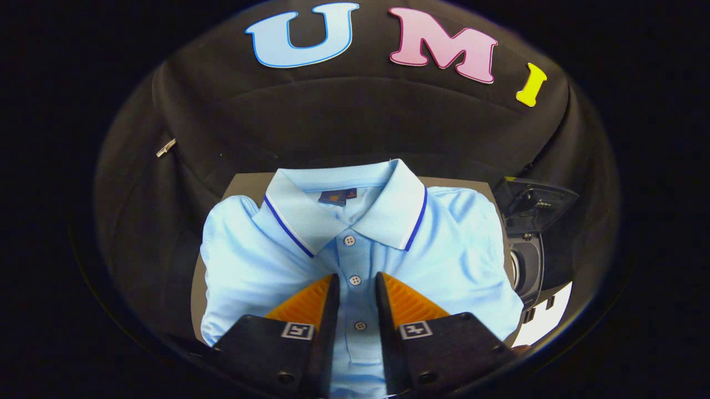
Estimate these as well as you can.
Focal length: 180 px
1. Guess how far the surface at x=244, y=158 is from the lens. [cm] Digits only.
67.1
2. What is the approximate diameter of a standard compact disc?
A standard compact disc is approximately 12 centimeters in diameter.
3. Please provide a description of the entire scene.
A light-blue polo shirt with a buttoned placket and dark blue stripes on its collar lies on a flat dark surface, with two black and orange gripper fingers extending over it. Behind it is a black fabric backdrop, along the top of which appear the colorful letters U, M and I. Some dark equipment and a white object are visible at the right, and the round wide-angle view is surrounded by black.
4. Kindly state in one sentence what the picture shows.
The picture shows a wide-angle view of a gripper with two black and orange fingers positioned over a light-blue polo shirt, with large colored letters against a black fabric background.
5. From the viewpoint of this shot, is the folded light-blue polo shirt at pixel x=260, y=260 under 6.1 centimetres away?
No.
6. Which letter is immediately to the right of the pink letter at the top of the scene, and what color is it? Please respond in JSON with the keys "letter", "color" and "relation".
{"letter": "I", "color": "yellow", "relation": "to the right of the pink letter"}
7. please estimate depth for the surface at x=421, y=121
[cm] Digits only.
54.9
